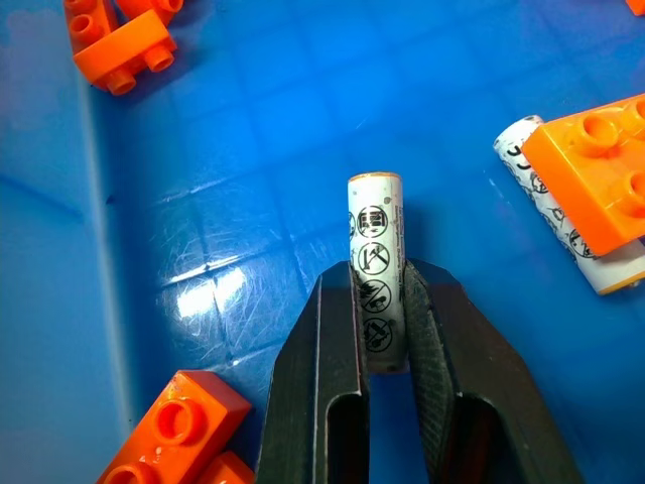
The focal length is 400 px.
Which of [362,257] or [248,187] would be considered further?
[248,187]

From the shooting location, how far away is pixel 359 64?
0.139m

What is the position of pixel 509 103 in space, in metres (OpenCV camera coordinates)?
(0.062, -0.045, 0.128)

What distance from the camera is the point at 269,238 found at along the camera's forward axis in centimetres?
12.2

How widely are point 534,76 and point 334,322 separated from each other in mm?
113

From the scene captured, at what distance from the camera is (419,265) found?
91 millimetres

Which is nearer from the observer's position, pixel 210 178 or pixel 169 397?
pixel 169 397

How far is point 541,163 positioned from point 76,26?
0.157m

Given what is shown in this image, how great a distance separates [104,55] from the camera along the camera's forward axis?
0.130 metres

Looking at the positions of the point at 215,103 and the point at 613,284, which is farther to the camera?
the point at 215,103

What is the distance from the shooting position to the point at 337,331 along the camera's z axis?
0.231 feet

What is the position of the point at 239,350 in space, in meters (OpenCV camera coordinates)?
(-0.022, 0.031, 0.113)

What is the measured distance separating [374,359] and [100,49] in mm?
129

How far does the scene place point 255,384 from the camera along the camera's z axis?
0.358 feet

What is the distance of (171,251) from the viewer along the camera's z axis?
0.403ft

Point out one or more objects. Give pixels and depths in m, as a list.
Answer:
- battery [374,247]: 0.096 m

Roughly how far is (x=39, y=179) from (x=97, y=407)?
0.253ft

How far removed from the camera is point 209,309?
0.117 meters
